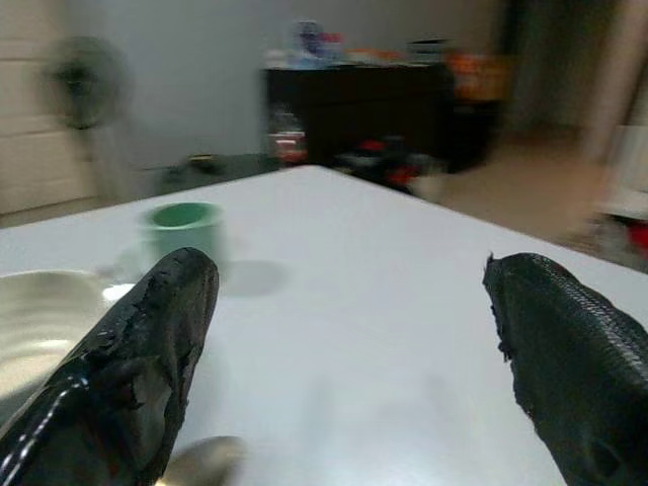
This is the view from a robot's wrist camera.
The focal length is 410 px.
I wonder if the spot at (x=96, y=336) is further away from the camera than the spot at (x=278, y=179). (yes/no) No.
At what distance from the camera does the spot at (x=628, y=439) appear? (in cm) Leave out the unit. 6.0
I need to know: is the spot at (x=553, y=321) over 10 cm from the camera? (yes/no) No.
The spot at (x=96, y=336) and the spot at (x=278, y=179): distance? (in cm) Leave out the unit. 78.5
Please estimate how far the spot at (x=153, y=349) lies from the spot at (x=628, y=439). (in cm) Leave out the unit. 7.2
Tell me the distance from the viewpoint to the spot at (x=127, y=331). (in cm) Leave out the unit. 6.4
